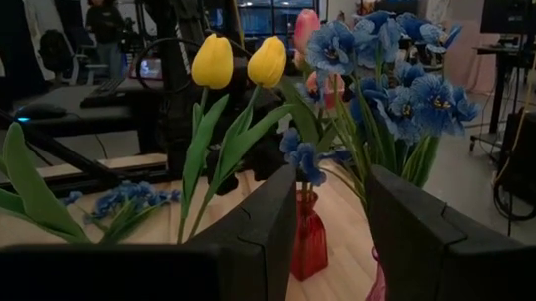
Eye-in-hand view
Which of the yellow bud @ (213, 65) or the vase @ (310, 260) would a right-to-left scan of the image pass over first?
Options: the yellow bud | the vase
the vase
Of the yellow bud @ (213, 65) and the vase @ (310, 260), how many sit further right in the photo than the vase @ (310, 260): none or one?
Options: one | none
none
